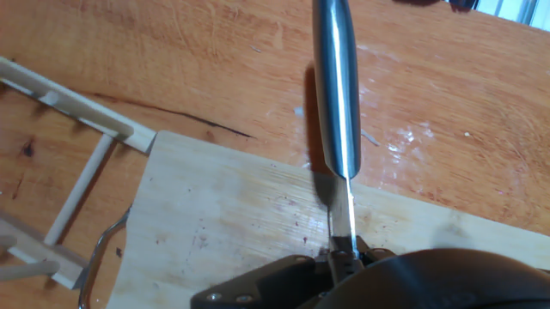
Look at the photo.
A straight line from the board @ <215, 224> to the spot at pixel <427, 161> would be 17 centimetres long.
A straight line from the spot at pixel <485, 215> to the spot at pixel <345, 183> would be 17 centimetres long.
A straight line from the spot at pixel <131, 17> to the spot at pixel <497, 73> would be 32 centimetres long.
A straight line from the spot at pixel <210, 112> to the spot at pixel <23, 27> would be 20 centimetres long.
